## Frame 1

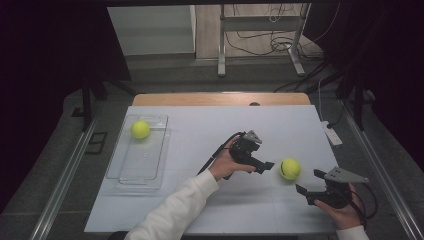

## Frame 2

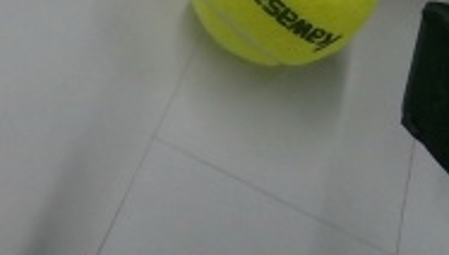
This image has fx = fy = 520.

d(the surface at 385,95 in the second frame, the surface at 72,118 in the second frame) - 5.0 in
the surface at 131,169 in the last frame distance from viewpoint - 6.7 in
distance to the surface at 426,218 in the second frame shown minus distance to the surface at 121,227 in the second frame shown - 1.5 in
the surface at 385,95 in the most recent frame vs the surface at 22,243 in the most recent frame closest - The surface at 22,243 in the most recent frame
